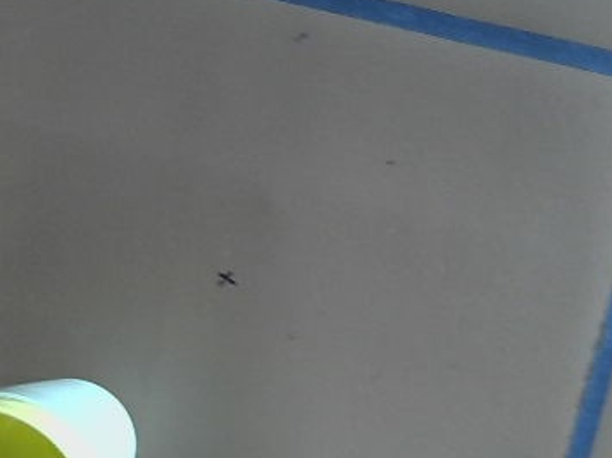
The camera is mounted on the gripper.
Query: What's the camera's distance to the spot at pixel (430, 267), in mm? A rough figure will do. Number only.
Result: 339
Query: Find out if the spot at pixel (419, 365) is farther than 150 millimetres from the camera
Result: Yes
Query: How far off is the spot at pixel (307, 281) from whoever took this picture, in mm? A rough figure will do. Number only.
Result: 339
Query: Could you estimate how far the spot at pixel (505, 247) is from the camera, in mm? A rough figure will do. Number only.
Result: 338
